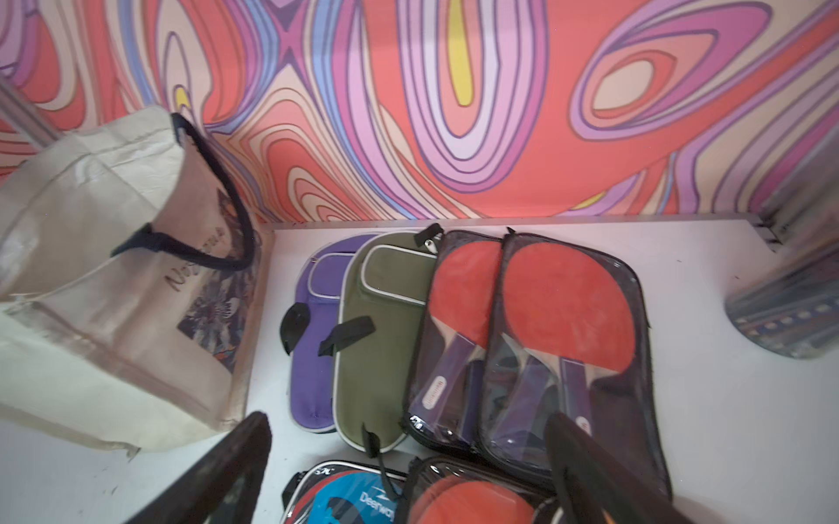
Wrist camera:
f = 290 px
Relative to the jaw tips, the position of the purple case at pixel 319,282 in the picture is higher.
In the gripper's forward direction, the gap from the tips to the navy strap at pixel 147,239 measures 16 cm.
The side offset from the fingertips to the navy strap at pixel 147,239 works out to 21 cm to the left.
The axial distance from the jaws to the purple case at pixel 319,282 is 33 cm.
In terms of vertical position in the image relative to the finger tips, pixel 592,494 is further down.
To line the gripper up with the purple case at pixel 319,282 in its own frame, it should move 14 cm to the left and 14 cm down.
